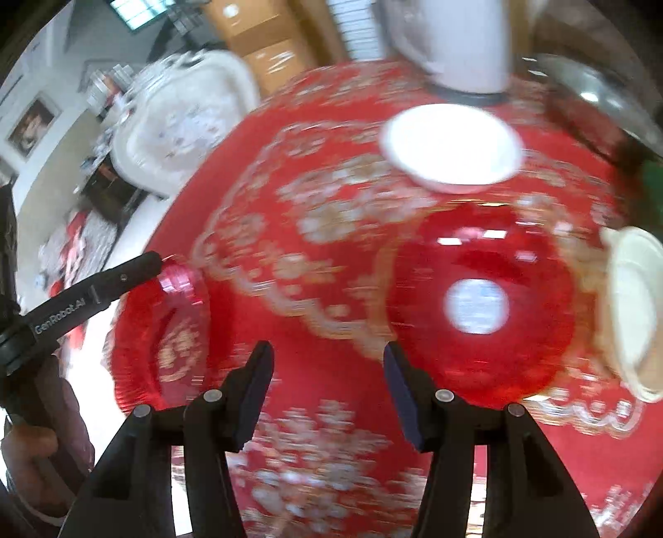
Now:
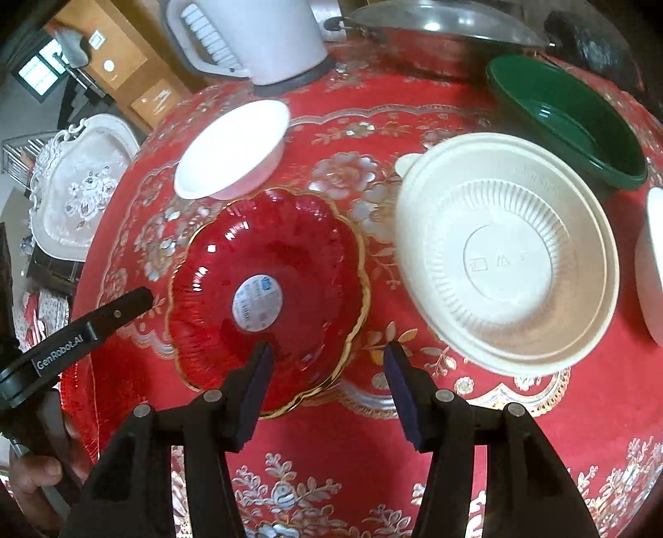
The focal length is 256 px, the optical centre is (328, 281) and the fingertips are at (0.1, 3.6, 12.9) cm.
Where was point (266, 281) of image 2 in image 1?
[490, 288]
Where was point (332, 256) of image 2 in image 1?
[552, 288]
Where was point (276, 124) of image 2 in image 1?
[497, 141]
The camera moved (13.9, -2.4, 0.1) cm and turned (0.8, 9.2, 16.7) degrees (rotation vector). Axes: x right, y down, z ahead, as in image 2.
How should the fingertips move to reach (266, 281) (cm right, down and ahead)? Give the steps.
In image 1: (490, 288)
Lens distortion: too large to triangulate
Depth: about 18.8 cm
Right of the camera = (x - centre x) * depth / focal length = (266 - 328) * 18.8 / 256 = -4.6 cm
Down from the camera = (y - centre y) * depth / focal length = (281 - 281) * 18.8 / 256 = 0.0 cm
Offset = (right, down, depth) - fingertips = (-4.6, 0.0, 18.8) - (0.1, 3.6, 12.9) = (-4.7, -3.6, 5.9) cm
Between the fingers? no
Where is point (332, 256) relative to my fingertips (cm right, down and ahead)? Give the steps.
In image 1: (552, 288)
Lens distortion: too large to triangulate
Depth: about 16.1 cm
Right of the camera = (x - centre x) * depth / focal length = (332 - 328) * 16.1 / 256 = 0.3 cm
Down from the camera = (y - centre y) * depth / focal length = (256 - 281) * 16.1 / 256 = -1.6 cm
Offset = (right, down, depth) - fingertips = (0.3, -1.6, 16.1) - (0.1, 3.6, 12.9) = (0.2, -5.2, 3.2) cm
Between the fingers? no
